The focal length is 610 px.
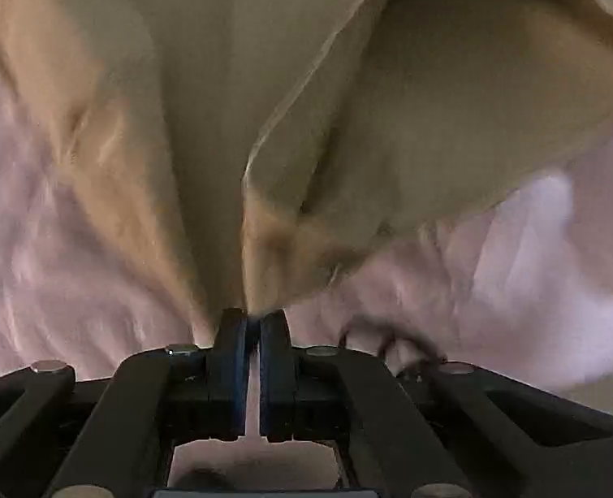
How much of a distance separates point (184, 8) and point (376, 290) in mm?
161

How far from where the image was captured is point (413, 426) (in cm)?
8.1

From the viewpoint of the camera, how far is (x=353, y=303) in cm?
28.2

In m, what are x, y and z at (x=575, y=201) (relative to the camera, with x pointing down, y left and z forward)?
(-0.022, -0.143, 0.303)

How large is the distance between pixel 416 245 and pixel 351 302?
41 mm

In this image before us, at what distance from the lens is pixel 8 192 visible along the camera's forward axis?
0.829 feet

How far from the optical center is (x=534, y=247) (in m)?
0.298

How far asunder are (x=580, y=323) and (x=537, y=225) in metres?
0.058

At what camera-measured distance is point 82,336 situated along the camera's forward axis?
0.256 meters

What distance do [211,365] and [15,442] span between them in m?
0.042

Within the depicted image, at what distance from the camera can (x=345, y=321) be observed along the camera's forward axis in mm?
280

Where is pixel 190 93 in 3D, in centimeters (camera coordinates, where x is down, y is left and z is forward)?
(-6.9, 5.2, 26.5)

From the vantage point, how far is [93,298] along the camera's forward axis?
257 mm

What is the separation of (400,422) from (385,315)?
20.3cm

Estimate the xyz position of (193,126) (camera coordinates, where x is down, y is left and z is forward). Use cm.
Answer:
(-5.3, 4.9, 26.2)

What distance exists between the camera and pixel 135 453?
0.072 m

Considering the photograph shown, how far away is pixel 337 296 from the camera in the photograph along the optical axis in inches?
11.03

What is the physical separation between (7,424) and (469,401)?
6.8cm
